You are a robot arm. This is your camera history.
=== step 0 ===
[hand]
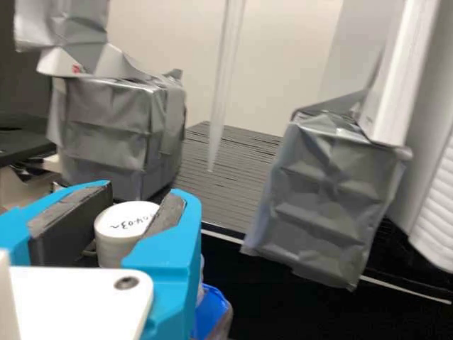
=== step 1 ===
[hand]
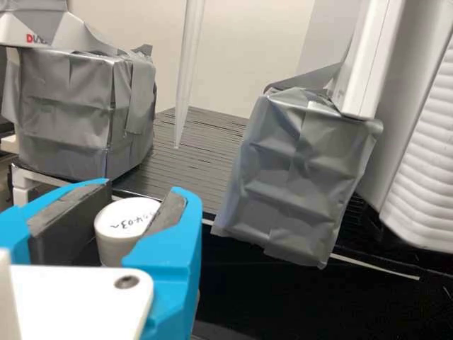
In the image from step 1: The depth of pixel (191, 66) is 22.0 cm.
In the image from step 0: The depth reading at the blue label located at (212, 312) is 21.6 cm.
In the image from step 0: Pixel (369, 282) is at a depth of 27.5 cm.
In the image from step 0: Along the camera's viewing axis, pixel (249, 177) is 44.0 cm out.
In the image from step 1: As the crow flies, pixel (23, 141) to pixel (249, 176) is 21.2 cm.
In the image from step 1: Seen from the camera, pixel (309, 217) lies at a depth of 23.4 cm.
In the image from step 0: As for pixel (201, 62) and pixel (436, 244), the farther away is pixel (201, 62).
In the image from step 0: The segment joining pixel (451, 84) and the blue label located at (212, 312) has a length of 23.3 cm.
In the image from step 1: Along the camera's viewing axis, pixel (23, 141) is 28.6 cm out.
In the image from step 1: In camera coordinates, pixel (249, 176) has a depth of 23.2 cm.
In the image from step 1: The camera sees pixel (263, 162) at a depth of 22.6 cm.
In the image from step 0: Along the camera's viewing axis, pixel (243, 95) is 79.0 cm out.
